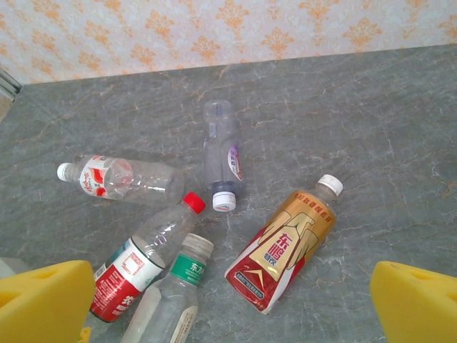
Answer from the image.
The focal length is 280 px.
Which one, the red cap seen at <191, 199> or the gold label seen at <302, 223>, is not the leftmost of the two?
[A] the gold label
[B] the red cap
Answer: A
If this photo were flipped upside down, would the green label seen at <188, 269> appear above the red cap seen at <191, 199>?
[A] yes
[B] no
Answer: A
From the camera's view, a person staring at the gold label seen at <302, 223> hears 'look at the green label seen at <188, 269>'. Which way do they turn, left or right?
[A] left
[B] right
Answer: A
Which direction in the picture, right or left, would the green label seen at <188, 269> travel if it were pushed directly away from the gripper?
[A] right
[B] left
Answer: B
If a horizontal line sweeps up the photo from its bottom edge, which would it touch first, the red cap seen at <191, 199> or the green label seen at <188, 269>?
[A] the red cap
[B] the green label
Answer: B
